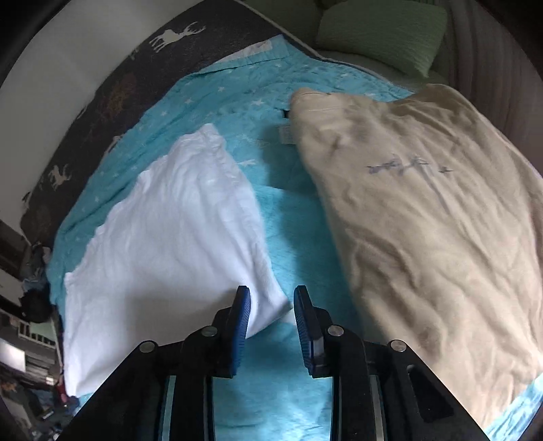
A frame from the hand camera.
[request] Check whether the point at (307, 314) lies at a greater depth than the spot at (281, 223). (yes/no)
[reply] no
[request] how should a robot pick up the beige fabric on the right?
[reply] pinch an edge and lift gently
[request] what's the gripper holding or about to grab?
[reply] jaws open around a white cloth's corner, no clear grip
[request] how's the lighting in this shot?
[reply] fairly dim and soft, darker at the edges
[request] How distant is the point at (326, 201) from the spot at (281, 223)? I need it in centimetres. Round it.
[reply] 5cm
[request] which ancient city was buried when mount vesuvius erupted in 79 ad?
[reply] pompeii was buried by the eruption, along with nearby herculaneum.
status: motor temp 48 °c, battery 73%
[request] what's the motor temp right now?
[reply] 48 °c
